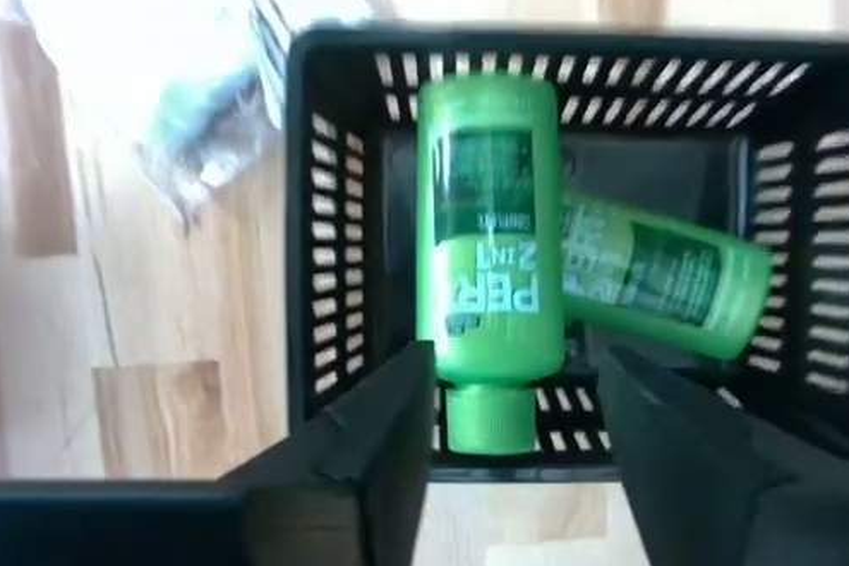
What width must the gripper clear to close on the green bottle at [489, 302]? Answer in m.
About 0.038 meters.
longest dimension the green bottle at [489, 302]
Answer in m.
It comes to about 0.097 meters.
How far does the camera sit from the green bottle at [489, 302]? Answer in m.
Roughly 0.141 meters.
